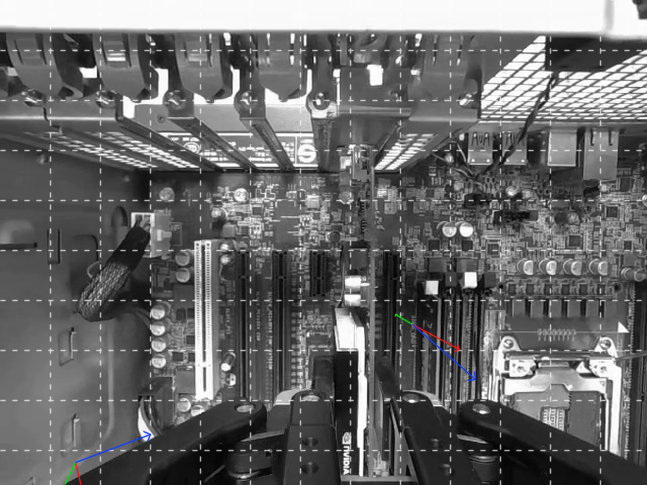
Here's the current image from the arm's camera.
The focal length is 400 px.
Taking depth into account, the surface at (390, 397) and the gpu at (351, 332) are 31 millimeters apart.
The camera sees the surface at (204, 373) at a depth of 213 millimeters.
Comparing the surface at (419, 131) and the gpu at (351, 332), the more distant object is the gpu at (351, 332).
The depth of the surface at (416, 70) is 107 millimeters.
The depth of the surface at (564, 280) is 223 millimeters.
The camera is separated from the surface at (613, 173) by 191 millimeters.
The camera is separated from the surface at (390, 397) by 118 millimeters.
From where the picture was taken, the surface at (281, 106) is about 113 millimeters away.
